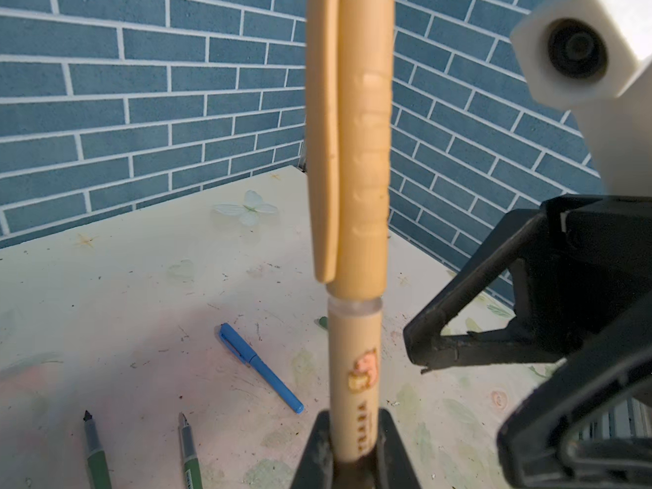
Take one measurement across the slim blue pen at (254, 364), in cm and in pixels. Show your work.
Real span ≈ 13.3 cm
Opposite edges: (220, 327), (300, 413)
Span in pixels = sqrt((300 - 220)^2 + (413 - 327)^2) = 117 px
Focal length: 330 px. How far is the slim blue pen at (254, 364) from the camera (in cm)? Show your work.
Depth = focal length * real span / span in pixels = 330 * 13.3 / 117 = 37.5 cm
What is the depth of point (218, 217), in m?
0.570
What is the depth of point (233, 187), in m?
0.650
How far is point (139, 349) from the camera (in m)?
0.364
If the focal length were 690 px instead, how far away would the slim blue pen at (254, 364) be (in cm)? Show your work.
Depth = focal length * real span / span in pixels = 690 * 13.3 / 117 = 78.4 cm
